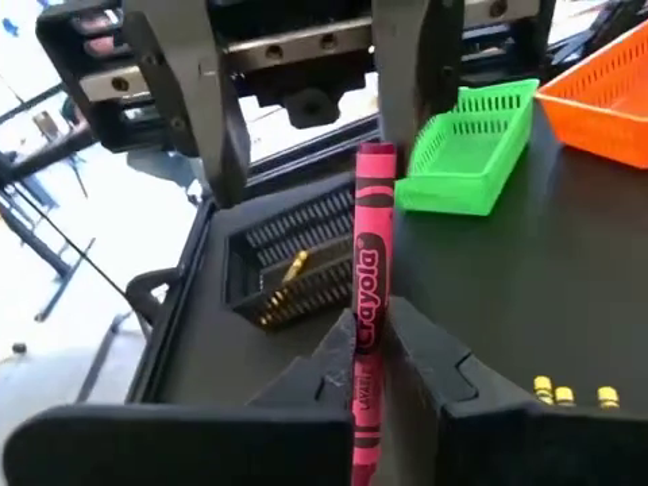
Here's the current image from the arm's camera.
Is the black bin at (x=294, y=257) or the pink crayon at (x=367, y=276) the nearer one? Format: JSON
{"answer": "pink crayon"}
What distance is the point at (x=118, y=119) from the camera at, in cm? Format: JSON
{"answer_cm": 17.2}
What's the 3D distance the black bin at (x=294, y=257) to the point at (x=234, y=23), in cm? Format: JSON
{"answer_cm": 31.9}
How far away does the point at (x=234, y=23) sit from the point where this was shot, in cm? Format: JSON
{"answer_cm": 14.2}
Guess how far the point at (x=473, y=103) is from the lens. (in cm) Format: JSON
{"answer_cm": 46.1}
What is the distance between the camera and the point at (x=348, y=222), in cm? Format: JSON
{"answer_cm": 44.1}
